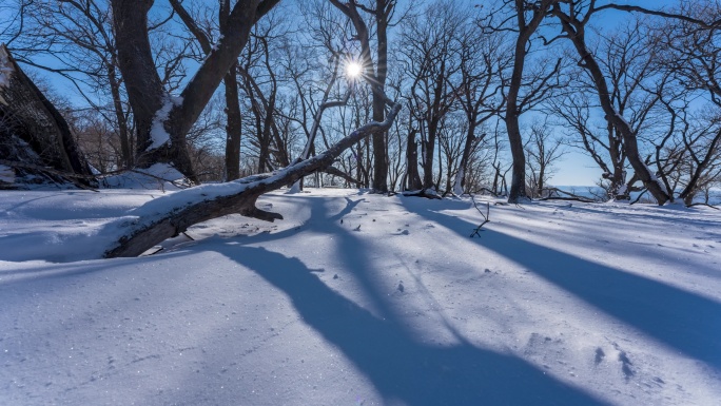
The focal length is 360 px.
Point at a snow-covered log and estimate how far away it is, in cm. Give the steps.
Location: (220, 198)
Edges: (104, 253), (400, 110)
Size in the image = sqrt((400 - 104)^2 + (253 - 110)^2) = 329 px
Real size ≈ 320.0 cm
Depth = focal length * real size / size in the image = 360 * 320.0 / 329 = 350.2 cm
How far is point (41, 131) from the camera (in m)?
5.012
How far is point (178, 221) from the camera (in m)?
3.363
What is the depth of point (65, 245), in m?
2.731
